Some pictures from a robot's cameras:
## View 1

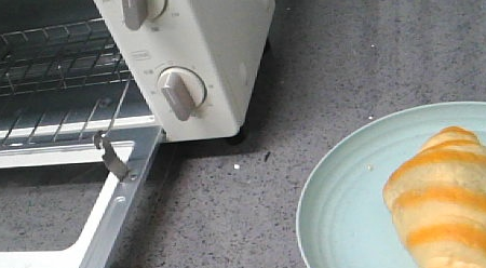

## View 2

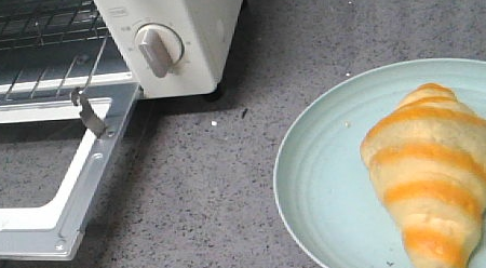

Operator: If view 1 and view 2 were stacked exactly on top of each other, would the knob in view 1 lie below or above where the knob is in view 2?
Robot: below
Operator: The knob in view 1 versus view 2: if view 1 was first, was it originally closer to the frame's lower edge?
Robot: yes
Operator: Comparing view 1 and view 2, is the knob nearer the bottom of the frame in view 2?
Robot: no
